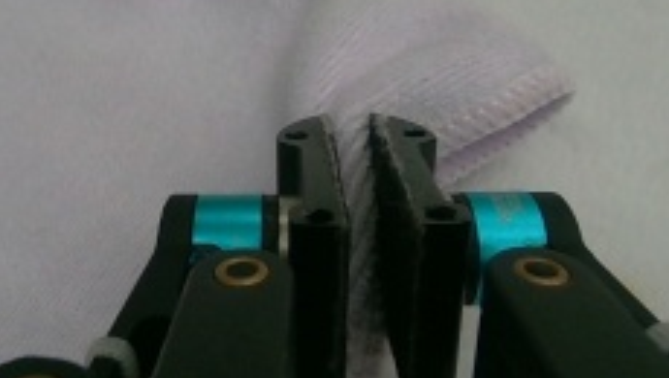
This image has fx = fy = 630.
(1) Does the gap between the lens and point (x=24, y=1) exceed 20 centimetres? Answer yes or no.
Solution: no
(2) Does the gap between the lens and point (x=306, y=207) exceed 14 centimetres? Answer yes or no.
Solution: no
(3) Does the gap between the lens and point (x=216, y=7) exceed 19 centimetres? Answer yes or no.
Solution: no
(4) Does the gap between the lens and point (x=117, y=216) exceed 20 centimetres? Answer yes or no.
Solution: no
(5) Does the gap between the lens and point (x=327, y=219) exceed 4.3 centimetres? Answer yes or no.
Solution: yes
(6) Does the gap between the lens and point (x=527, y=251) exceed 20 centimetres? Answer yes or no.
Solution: no
